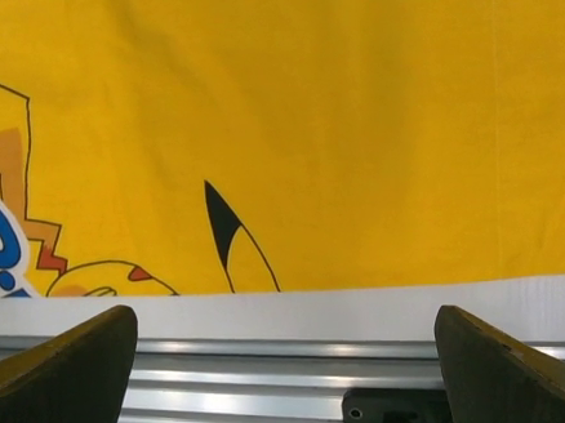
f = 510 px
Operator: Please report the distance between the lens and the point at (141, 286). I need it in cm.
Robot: approx. 36.7cm
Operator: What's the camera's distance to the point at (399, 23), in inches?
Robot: approx. 10.5in
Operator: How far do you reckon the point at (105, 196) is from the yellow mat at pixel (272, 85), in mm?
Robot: approx. 141mm
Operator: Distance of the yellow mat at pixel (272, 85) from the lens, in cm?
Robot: approx. 29.4cm
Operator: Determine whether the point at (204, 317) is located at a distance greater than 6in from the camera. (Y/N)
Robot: Y
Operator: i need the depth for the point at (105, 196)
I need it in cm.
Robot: approx. 34.8cm
